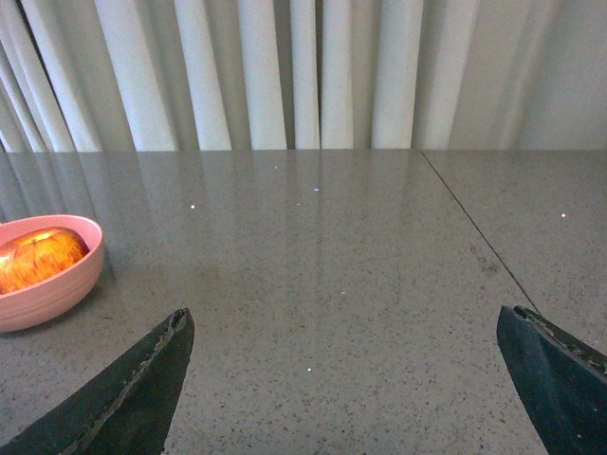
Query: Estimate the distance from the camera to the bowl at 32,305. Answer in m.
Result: 0.285
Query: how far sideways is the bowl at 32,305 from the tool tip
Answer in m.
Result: left: 0.215
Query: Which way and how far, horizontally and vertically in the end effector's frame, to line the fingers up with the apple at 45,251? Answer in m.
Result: left: 0.227 / down: 0.102
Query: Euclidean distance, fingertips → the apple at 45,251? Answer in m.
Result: 0.312
